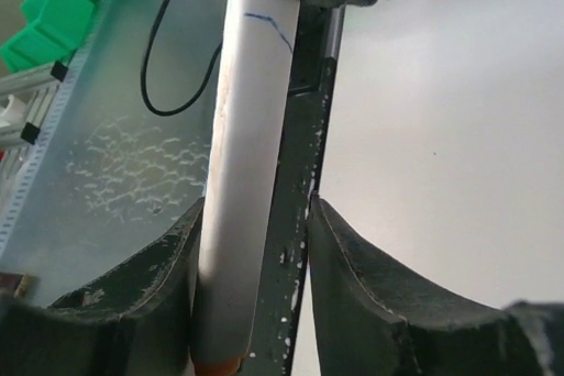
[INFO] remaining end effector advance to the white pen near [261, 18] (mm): 7
